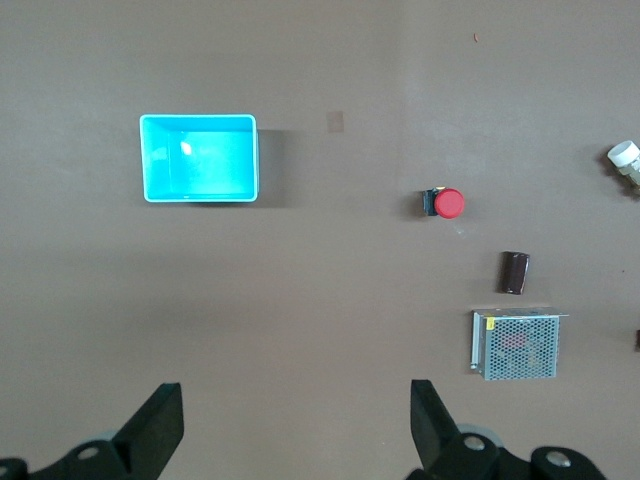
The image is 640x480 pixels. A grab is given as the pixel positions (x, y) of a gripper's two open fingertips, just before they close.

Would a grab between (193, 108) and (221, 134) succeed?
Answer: No

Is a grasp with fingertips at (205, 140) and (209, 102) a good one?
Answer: Yes

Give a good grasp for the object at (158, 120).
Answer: [[203, 111], [204, 132]]

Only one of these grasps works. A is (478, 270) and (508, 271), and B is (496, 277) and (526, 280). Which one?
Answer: B

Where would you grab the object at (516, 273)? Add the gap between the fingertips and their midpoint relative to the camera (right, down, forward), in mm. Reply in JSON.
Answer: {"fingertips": [[504, 297], [521, 247]], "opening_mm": 79, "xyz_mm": [287, 43, 583]}

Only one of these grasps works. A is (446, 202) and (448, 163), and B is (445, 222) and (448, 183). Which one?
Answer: B

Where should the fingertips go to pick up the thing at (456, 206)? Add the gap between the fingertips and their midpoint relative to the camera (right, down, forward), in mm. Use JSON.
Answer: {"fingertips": [[439, 224], [445, 181]], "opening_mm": 59, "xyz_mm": [161, -56, 524]}

